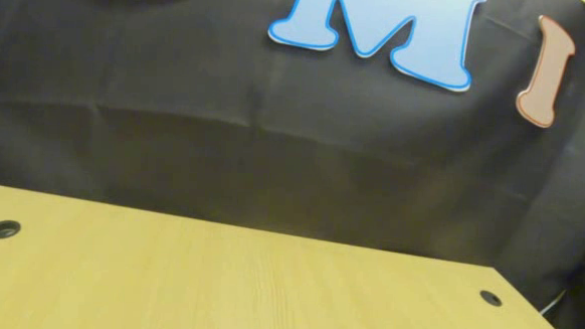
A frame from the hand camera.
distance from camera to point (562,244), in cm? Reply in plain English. The depth of point (562,244) is 55.5 centimeters.
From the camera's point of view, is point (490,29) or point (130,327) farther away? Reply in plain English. Comparing point (130,327) with point (490,29), the object at greater depth is point (490,29).
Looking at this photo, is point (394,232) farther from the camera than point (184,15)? Yes
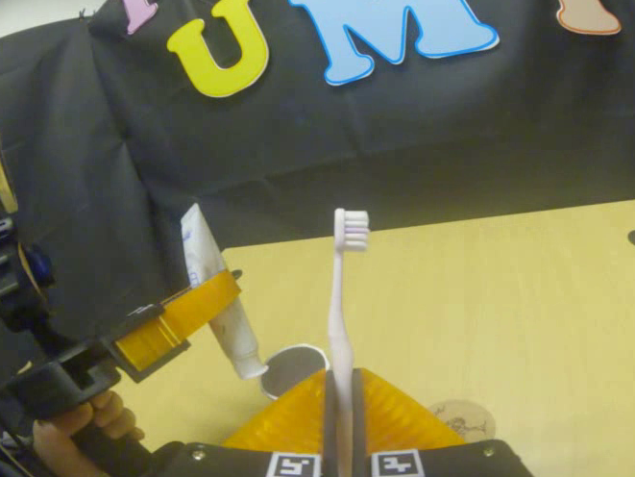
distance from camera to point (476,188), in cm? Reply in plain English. The depth of point (476,188) is 55.3 centimeters.
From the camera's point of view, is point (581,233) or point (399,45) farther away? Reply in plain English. Comparing point (399,45) with point (581,233), the object at greater depth is point (399,45).
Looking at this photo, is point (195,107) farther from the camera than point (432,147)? Yes
